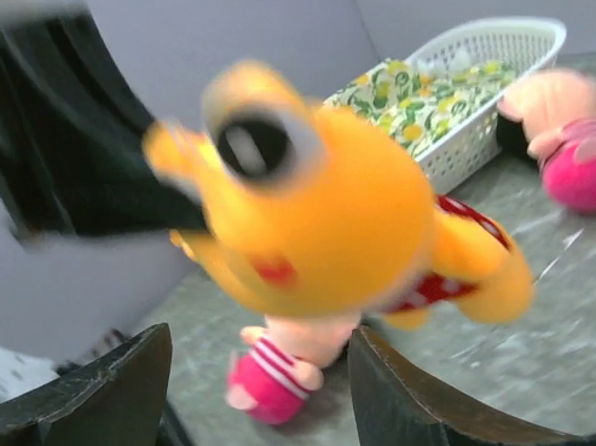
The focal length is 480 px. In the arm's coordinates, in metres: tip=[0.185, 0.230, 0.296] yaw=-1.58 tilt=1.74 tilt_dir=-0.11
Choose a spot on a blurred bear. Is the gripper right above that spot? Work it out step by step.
Blurred bear: pixel (324, 220)
Where the gripper would land: below the image
Gap right in the image ≈ 0.029 m
Gap up in the image ≈ 0.040 m
Image right, in the arm's axes = (cos(yaw), sin(yaw)) = (cos(-1.58), sin(-1.58)) = (-0.009, -1.000)
Image up, in the arm's axes = (-sin(yaw), cos(yaw)) = (1.000, -0.009)
Move = gap right × image right + gap up × image up = 0.029 × (-0.009, -1.000) + 0.040 × (1.000, -0.009) = (0.040, -0.029) m
Target = tip + move = (0.185, 0.230) + (0.040, -0.029) = (0.225, 0.201) m
Distance to move = √(0.040² + (-0.029)²) = 0.049 m
Lined up (within 0.02 m)? 0.049 ≥ 0.02, so no
